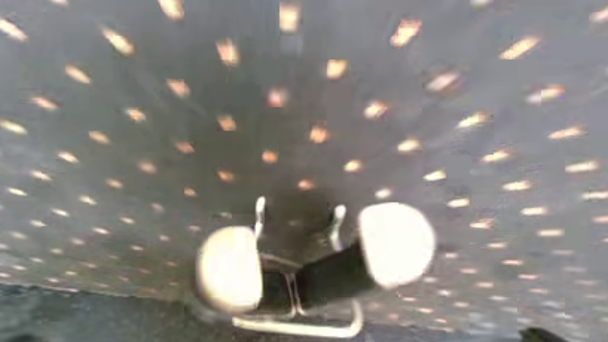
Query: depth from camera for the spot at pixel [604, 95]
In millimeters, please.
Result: 112mm
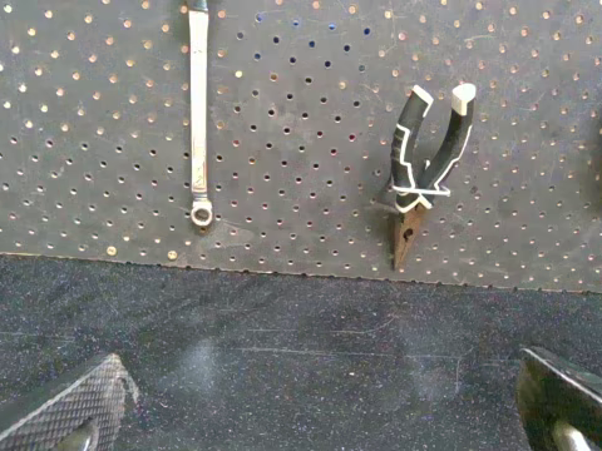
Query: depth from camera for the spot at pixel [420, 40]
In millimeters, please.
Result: 292mm
